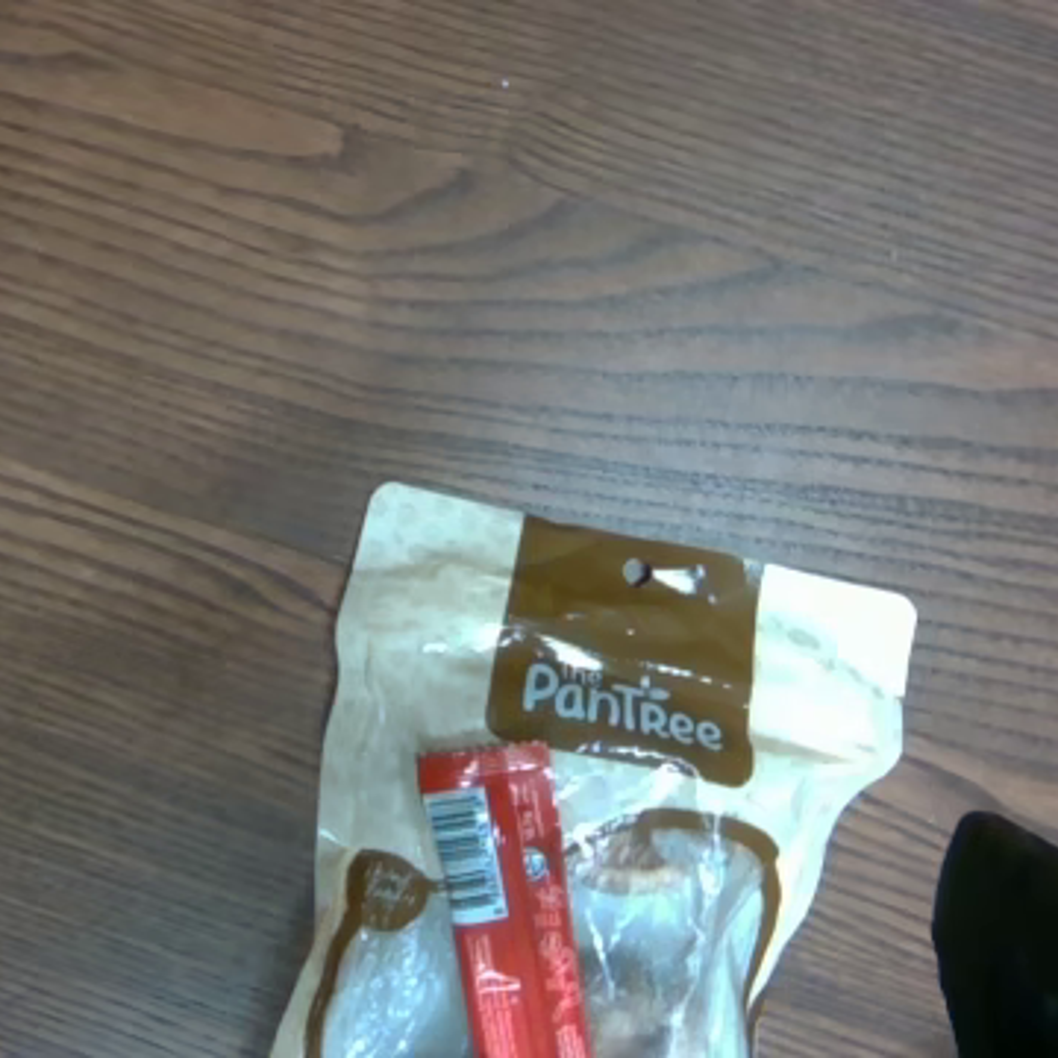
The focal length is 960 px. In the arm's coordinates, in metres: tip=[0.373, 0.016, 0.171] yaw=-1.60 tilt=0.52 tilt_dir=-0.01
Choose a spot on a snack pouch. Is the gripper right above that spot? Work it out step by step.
Snack pouch: at (697, 665)
Going straight down, the gripper lands at: (418, 698)
Gap right in the image ≈ 0.076 m
Gap up in the image ≈ 0.009 m
Image right, in the arm's axes = (cos(yaw), sin(yaw)) = (cos(-1.60), sin(-1.60)) = (-0.029, -1.000)
Image up, in the arm's axes = (-sin(yaw), cos(yaw)) = (1.000, -0.029)
Move = gap right × image right + gap up × image up = 0.076 × (-0.029, -1.000) + 0.009 × (1.000, -0.029) = (0.007, -0.076) m
New position = tip + move = (0.373, 0.016) + (0.007, -0.076) = (0.380, -0.060) m
Distance to move = √(0.007² + (-0.076)²) = 0.076 m
Lined up (within 0.02 m)? 0.076 ≥ 0.02, so no
